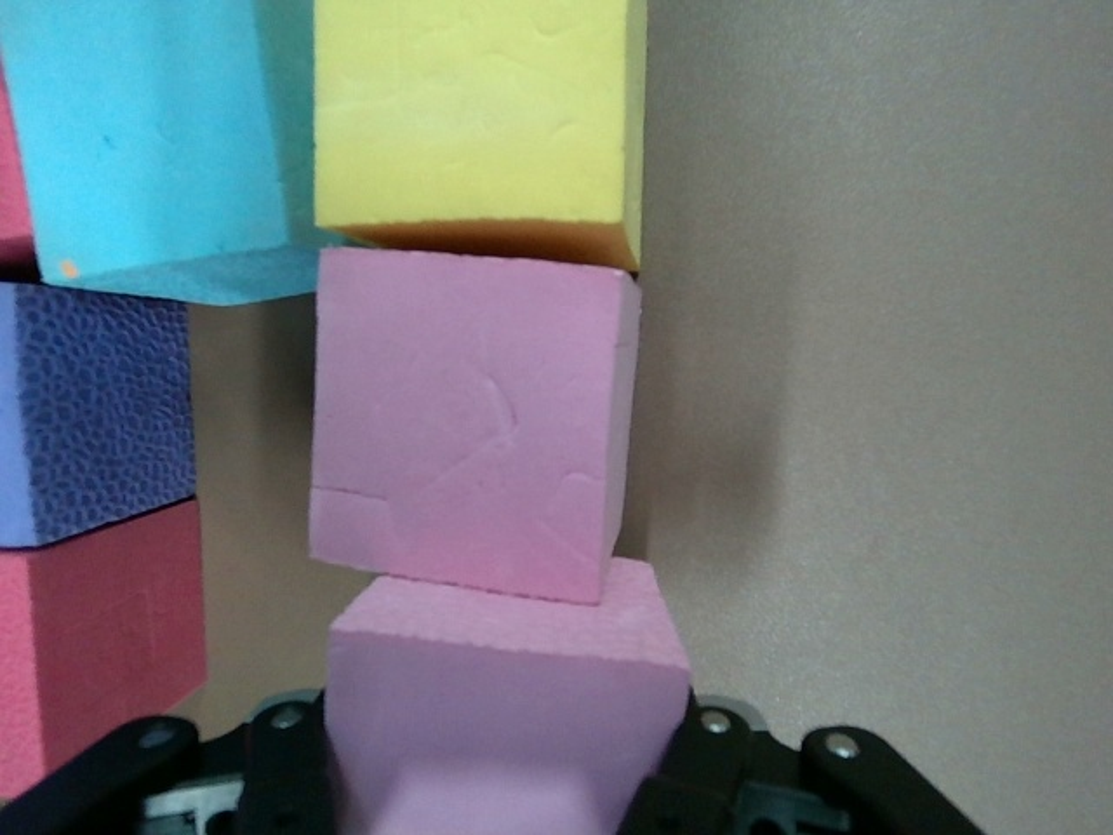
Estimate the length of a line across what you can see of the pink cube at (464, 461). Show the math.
Actual size ≈ 6.0 cm
Endpoints: (454, 583), (483, 258)
Size in pixels = √((483 - 454)² + (583 - 258)²) = 326 px
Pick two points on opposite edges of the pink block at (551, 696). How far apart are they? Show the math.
Actual size ≈ 5.8 cm
Endpoints: (327, 696), (686, 696)
Size in pixels = 686 - 327 = 359 px
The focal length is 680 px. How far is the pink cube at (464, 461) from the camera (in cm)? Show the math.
Depth = focal length × actual size / size in pixels = 680 × 6.0 / 326 = 12.5 cm
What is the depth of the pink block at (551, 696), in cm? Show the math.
Depth = focal length × actual size / size in pixels = 680 × 5.8 / 359 = 11.0 cm
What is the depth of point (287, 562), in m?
0.20
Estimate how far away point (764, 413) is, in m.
0.18
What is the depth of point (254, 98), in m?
0.13
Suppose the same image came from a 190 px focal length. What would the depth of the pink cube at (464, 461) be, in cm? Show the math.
Depth = focal length × actual size / size in pixels = 190 × 6.0 / 326 = 3.5 cm
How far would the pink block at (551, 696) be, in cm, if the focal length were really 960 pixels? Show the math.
Depth = focal length × actual size / size in pixels = 960 × 5.8 / 359 = 15.5 cm
